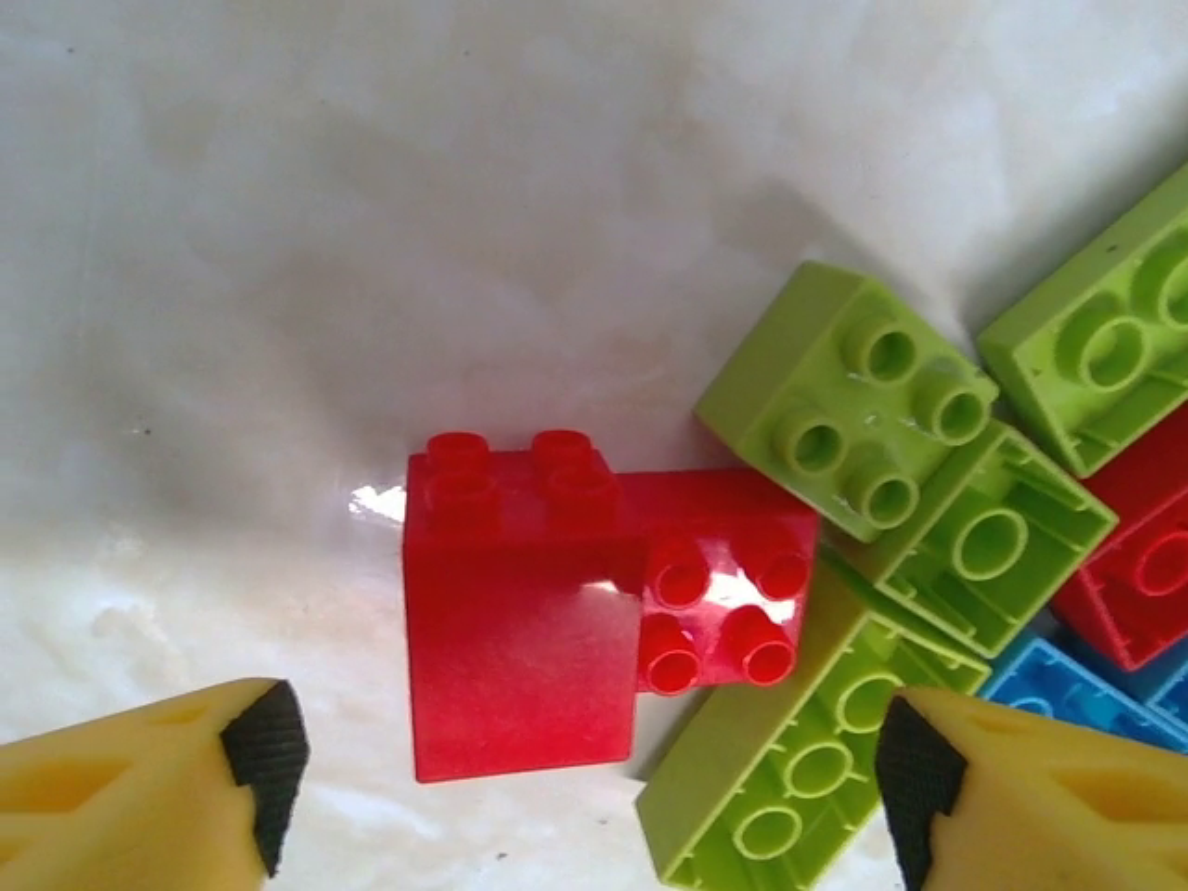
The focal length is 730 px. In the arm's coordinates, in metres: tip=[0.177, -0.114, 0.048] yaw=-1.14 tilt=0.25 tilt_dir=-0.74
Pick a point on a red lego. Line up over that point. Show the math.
Red lego: at (529, 632)
Spot straight below the gripper: (570, 665)
Gap right in the picture ≈ -0.006 m
Gap up in the picture ≈ 0.007 m
Picture right, in the arm's axes = (cos(yaw), sin(yaw)) = (cos(-1.14), sin(-1.14)) = (0.418, -0.909)
Picture up, in the arm's axes = (-sin(yaw), cos(yaw)) = (0.909, 0.418)
Move = gap right · picture right + gap up · picture up = -0.006 · (0.418, -0.909) + 0.007 · (0.909, 0.418) = (0.004, 0.008) m
New position = tip + move = (0.177, -0.114) + (0.004, 0.008) = (0.181, -0.106) m
Length of the move = √(0.004² + 0.008²) = 0.009 m
Already lined up (within 0.02 m)? 0.009 < 0.02, so yes
